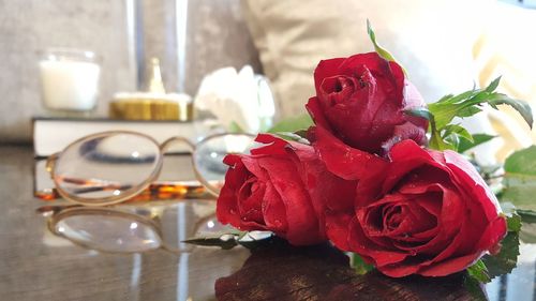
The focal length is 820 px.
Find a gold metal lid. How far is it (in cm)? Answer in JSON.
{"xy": [151, 106], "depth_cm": 67.0}
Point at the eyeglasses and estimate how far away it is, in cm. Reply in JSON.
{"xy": [135, 165], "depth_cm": 46.5}
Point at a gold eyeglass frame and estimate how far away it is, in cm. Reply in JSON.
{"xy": [153, 174], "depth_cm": 44.3}
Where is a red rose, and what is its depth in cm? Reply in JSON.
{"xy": [420, 215], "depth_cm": 29.6}
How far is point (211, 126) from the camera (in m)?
0.623
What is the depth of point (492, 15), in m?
0.634
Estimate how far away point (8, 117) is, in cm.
70.6
